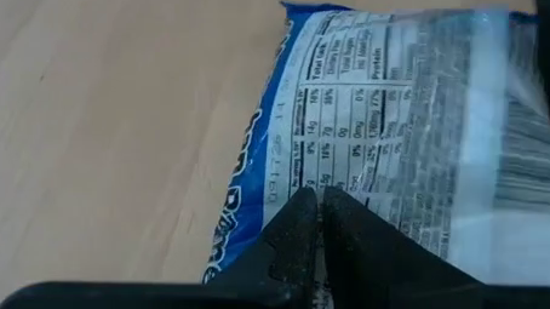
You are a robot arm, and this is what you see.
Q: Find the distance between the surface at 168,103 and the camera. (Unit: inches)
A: 5.3 in
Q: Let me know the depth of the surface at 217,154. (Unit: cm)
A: 12.5 cm
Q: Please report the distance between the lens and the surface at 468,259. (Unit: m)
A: 0.084 m
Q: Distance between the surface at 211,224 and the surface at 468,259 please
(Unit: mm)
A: 66 mm
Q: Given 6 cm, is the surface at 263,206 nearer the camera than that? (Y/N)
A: N
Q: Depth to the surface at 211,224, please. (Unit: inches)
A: 4.5 in
